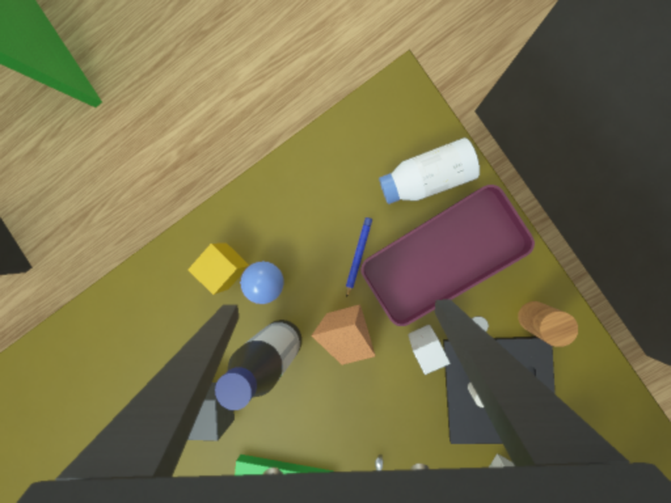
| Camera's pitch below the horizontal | 83 degrees |
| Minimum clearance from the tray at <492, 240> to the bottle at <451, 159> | 11 mm |
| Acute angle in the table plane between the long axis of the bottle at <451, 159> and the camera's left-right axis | 20 degrees |
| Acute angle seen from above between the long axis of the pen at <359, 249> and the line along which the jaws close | 73 degrees |
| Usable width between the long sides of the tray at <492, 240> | 80 mm |
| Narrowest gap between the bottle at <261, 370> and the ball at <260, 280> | 25 mm |
